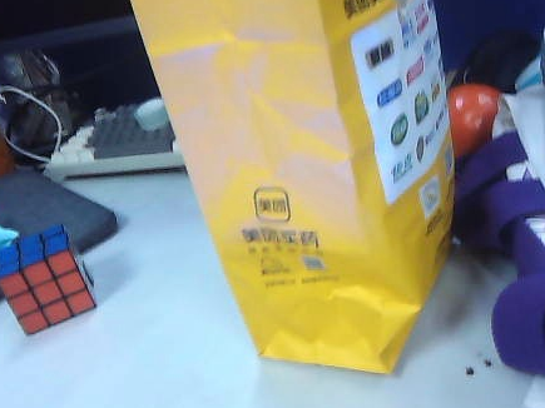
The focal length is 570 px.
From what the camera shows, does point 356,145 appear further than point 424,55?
No

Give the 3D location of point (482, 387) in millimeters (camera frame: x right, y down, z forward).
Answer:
(117, 102, 312)

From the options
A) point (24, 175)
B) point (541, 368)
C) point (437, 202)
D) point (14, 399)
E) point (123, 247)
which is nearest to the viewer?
point (541, 368)

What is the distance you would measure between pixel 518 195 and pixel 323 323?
144mm

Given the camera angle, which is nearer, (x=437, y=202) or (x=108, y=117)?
(x=437, y=202)

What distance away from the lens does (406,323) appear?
320 mm

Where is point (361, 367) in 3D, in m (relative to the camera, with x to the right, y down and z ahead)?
(0.053, 0.097, 0.336)

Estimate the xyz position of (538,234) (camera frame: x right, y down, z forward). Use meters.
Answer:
(0.154, 0.018, 0.327)

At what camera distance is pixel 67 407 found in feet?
1.262

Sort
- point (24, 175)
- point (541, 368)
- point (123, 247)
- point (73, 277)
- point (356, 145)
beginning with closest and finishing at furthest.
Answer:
point (356, 145) < point (541, 368) < point (73, 277) < point (123, 247) < point (24, 175)

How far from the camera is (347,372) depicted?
347 mm

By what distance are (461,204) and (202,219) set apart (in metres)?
0.272

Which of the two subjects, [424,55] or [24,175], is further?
[24,175]

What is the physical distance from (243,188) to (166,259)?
0.247 meters

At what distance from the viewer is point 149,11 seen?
0.265m

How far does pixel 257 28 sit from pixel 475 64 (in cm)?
37.6

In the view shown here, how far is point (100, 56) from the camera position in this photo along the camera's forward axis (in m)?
0.795

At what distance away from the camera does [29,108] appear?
811mm

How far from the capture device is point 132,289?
1.621ft

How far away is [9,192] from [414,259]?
565 millimetres

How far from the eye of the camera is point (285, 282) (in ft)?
1.082

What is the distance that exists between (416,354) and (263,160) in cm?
15.9

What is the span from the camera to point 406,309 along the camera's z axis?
317 millimetres
